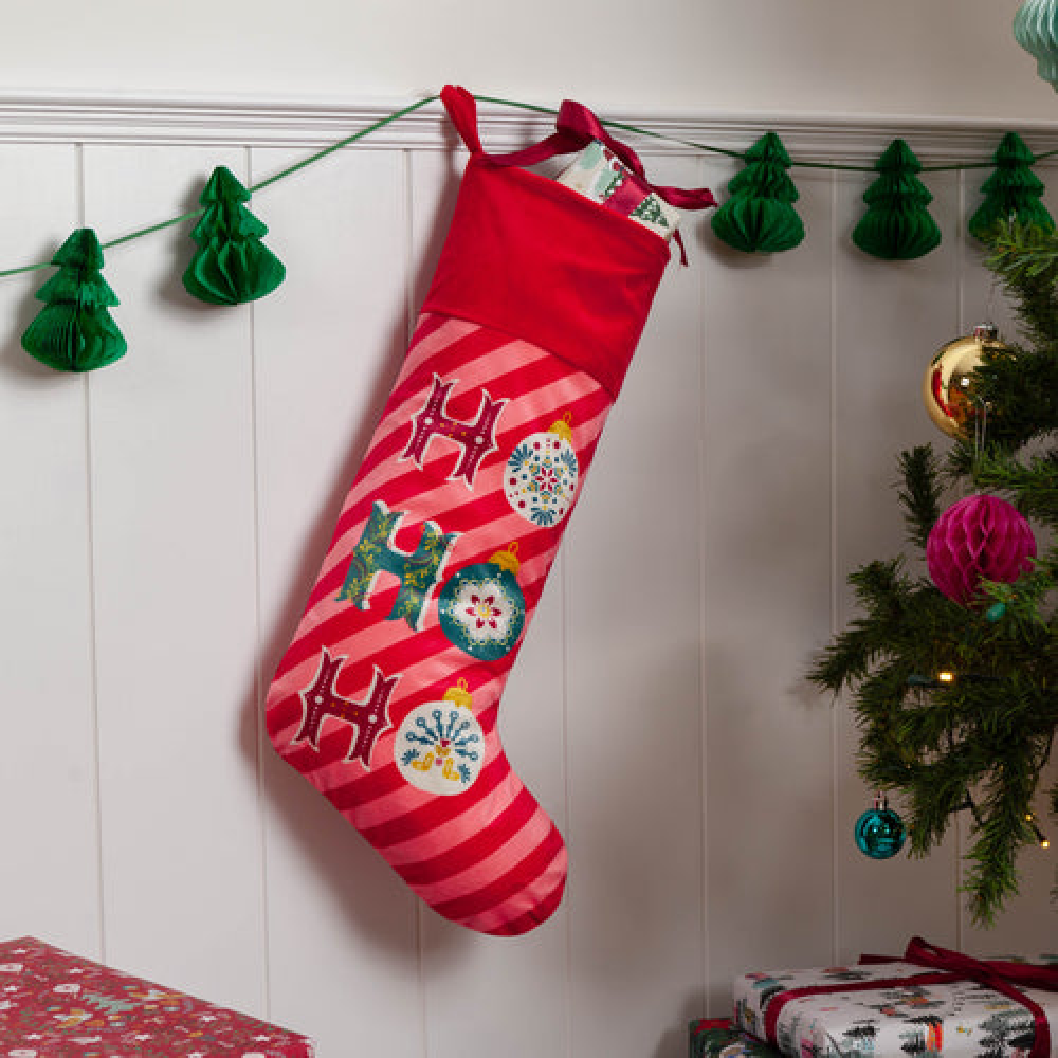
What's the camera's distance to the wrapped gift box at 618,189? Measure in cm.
144.9 centimeters or so.
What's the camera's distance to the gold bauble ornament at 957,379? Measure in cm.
141.5 centimeters or so.
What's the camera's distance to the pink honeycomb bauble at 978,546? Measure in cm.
129.6 centimeters or so.
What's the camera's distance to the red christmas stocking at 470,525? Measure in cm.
141.2 centimeters or so.
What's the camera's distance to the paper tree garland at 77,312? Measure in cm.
140.3 centimeters or so.
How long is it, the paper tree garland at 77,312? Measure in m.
0.101 meters or so.
